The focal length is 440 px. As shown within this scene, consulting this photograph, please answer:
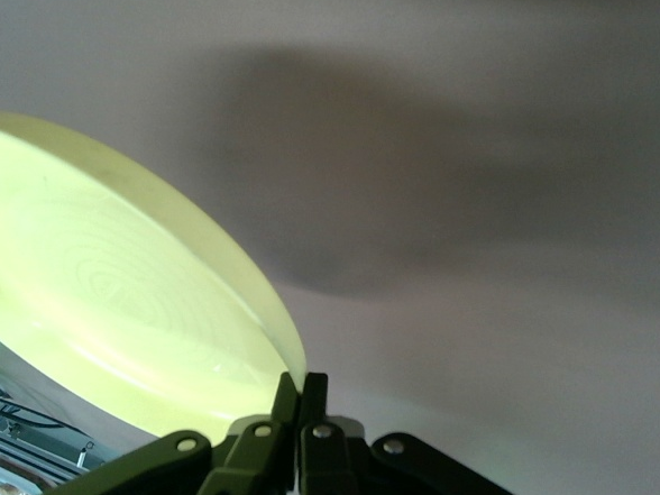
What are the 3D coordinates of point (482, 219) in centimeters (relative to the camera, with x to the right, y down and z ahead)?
(9.2, -1.7, 26.2)

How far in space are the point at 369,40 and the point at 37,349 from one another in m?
0.22

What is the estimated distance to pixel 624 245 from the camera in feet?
0.78

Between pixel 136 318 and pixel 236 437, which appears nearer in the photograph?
pixel 236 437

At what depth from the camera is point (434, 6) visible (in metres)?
0.20

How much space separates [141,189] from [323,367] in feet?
1.13

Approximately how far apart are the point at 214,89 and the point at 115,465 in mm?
231

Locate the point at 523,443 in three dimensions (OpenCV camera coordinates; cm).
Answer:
(17.4, 17.6, 38.7)

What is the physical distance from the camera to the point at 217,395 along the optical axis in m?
0.20

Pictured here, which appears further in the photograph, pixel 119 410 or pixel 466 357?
pixel 466 357

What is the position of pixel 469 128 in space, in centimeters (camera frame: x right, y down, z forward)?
(7.5, -6.4, 23.1)

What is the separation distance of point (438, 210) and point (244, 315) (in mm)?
158

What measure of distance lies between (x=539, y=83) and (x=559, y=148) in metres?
0.04

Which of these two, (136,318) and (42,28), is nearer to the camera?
(136,318)

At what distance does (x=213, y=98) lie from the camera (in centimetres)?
28.0

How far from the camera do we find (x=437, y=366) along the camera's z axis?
36.4cm

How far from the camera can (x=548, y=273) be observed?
0.27 m

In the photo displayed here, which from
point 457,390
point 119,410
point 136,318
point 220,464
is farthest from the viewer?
point 457,390

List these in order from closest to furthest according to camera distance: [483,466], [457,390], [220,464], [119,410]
[220,464] < [119,410] < [457,390] < [483,466]

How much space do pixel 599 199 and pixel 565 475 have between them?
11.57 inches

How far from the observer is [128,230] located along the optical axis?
0.15m

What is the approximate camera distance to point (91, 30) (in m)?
0.28

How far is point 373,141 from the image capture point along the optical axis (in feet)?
0.84
